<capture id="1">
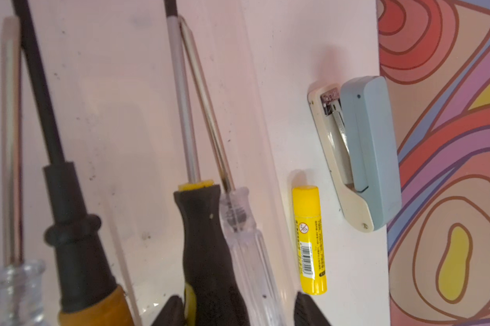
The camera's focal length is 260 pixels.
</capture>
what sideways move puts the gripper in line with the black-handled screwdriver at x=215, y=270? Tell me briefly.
Something like 6 millimetres to the left.
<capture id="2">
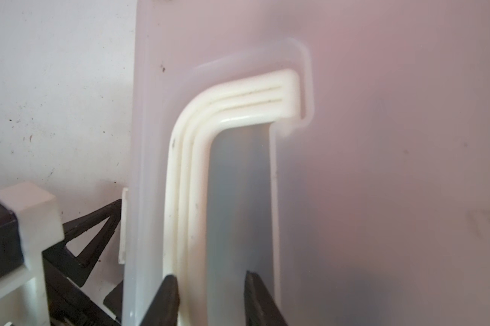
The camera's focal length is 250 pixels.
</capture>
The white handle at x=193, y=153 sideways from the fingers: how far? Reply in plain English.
5 millimetres to the left to line up with the white handle at x=193, y=153.
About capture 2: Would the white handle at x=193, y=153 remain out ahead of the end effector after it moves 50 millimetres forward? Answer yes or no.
no
